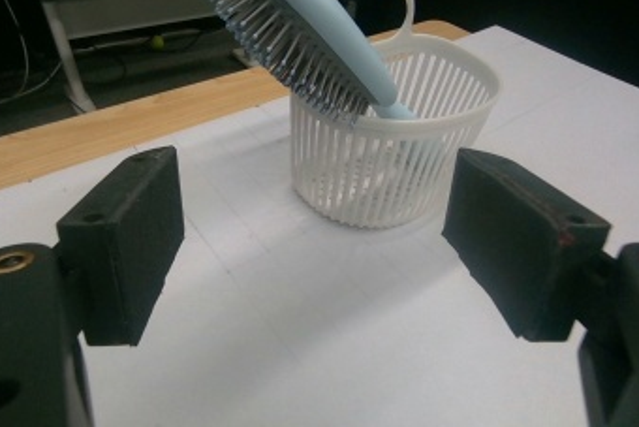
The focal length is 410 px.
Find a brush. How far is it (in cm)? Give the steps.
Location: (290, 25)
Opposite edges: (278, 80), (353, 19)
Apparent size = √((353 − 278)² + (80 − 19)²) = 97 px
Actual size ≈ 4.2 cm
Depth = focal length × actual size ÷ apparent size = 410 × 4.2 ÷ 97 = 17.8 cm
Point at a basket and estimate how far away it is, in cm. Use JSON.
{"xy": [373, 166], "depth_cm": 24.1}
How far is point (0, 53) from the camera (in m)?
1.438
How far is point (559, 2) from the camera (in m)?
0.665
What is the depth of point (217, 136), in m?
0.353
